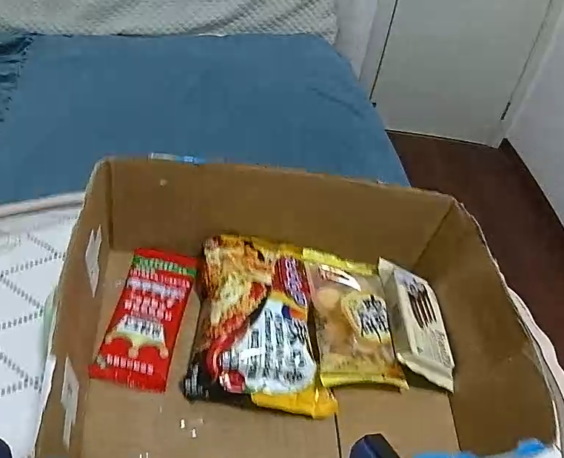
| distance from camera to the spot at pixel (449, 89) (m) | 2.0 |
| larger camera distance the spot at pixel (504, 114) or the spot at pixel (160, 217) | spot at pixel (504, 114) |
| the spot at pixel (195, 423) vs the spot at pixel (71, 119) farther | spot at pixel (71, 119) |
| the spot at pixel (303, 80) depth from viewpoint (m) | 1.3 |
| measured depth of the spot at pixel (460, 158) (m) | 2.1 |
